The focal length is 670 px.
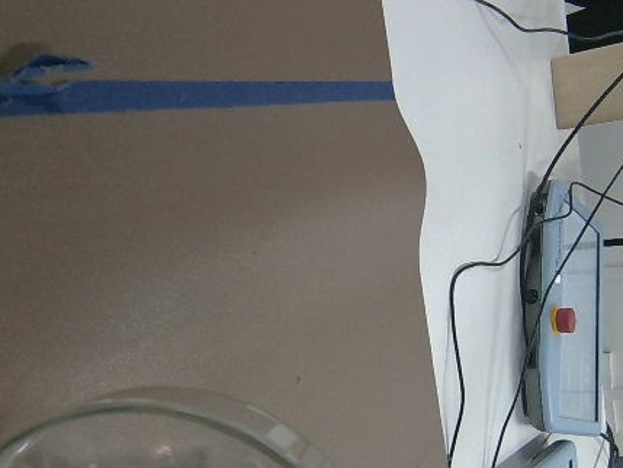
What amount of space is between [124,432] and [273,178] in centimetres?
12.3

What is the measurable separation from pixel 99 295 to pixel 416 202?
203 millimetres

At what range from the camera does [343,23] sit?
329 millimetres

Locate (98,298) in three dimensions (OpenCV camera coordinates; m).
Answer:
(-0.067, 0.020, 0.213)

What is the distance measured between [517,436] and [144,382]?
60.2 centimetres

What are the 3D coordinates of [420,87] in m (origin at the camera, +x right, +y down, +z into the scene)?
(0.096, -0.129, 0.604)

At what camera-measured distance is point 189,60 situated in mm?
251

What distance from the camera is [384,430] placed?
33.3 centimetres

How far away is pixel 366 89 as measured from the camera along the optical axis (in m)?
0.341

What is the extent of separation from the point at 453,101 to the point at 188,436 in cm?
52.0

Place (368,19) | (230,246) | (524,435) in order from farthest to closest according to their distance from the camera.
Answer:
(524,435) > (368,19) > (230,246)

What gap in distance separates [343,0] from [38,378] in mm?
225

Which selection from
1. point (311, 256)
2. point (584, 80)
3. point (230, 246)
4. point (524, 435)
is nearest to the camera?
point (230, 246)

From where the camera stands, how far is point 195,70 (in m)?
0.253

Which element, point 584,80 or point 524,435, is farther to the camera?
point 584,80

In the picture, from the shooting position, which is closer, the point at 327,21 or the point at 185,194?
the point at 185,194

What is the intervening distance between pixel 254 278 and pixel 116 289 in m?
0.064

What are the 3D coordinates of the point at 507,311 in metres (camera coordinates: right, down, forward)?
(0.215, 0.085, 0.727)

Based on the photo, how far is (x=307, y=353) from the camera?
291 mm

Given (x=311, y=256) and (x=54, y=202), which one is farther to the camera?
(x=311, y=256)

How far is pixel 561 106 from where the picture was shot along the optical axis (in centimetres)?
89.8

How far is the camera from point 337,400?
30.5 centimetres

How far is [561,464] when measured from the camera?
749 millimetres
